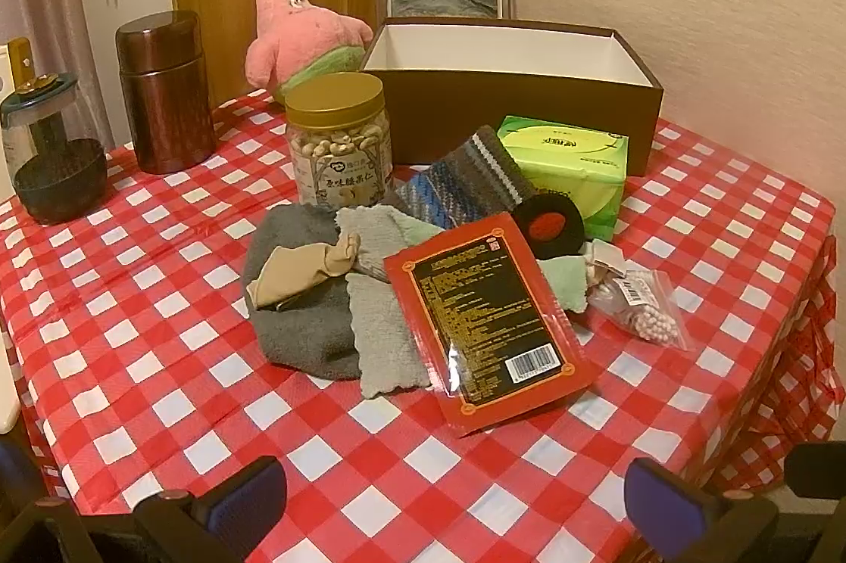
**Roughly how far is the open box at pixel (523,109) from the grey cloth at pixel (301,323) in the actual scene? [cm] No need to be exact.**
Close to 35 centimetres.

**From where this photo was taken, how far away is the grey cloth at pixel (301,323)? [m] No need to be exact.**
Close to 0.42 metres.

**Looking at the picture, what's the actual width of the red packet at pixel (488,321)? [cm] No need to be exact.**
My estimate is 11 centimetres.

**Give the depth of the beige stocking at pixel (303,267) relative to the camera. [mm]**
About 433 millimetres.

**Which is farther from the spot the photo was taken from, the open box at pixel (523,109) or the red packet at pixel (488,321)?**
Probably the open box.

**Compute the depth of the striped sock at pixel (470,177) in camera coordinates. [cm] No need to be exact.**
Its depth is about 51 centimetres.

